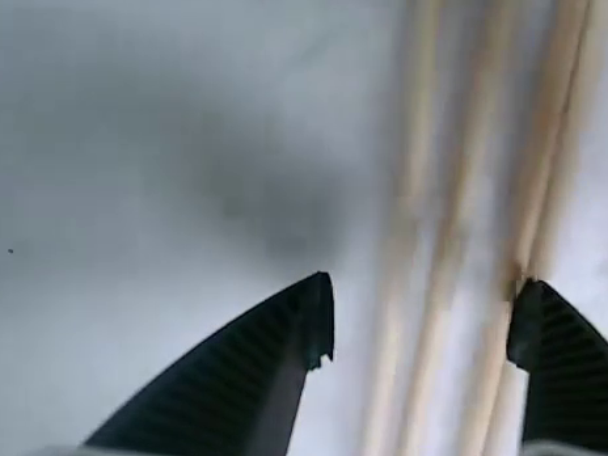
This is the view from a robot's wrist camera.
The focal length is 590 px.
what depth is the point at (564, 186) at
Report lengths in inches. about 5.2 inches
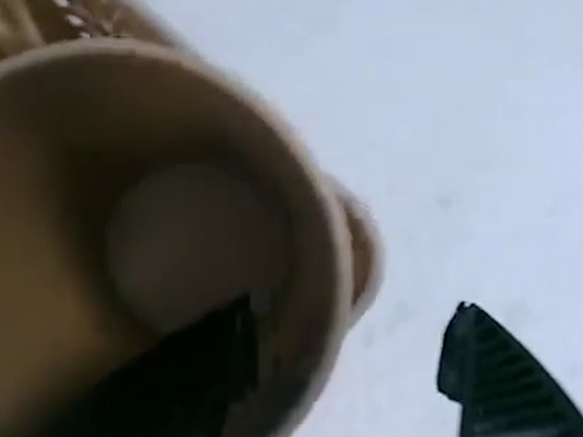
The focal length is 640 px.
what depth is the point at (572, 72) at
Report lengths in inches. about 11.9 inches
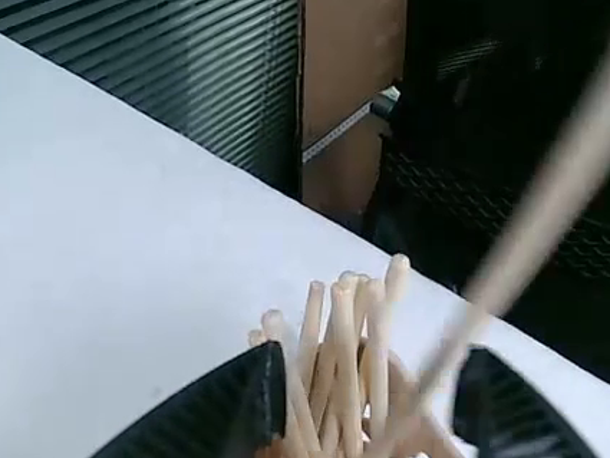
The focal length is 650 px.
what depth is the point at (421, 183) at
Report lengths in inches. about 28.6 inches
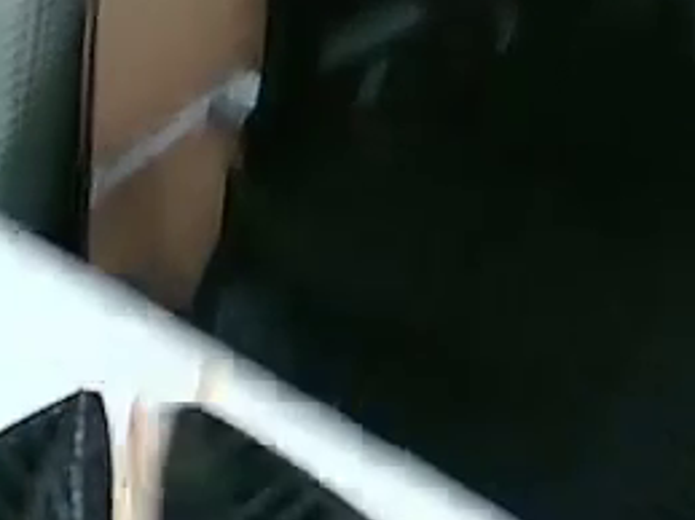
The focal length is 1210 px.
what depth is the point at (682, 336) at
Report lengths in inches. about 27.1 inches
